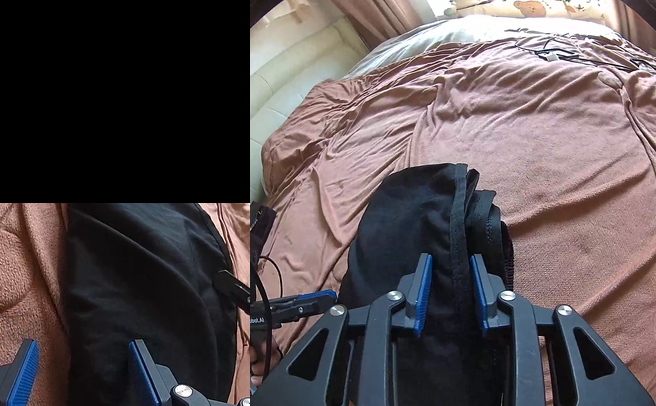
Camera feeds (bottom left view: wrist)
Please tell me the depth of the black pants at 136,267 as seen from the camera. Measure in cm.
14.2cm.
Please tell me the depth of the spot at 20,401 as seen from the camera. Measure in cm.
7.9cm.
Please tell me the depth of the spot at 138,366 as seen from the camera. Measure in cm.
10.5cm.
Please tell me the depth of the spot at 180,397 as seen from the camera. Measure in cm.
8.0cm.
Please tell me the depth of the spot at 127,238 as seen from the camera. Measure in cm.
13.9cm.
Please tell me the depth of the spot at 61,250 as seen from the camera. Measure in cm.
15.0cm.
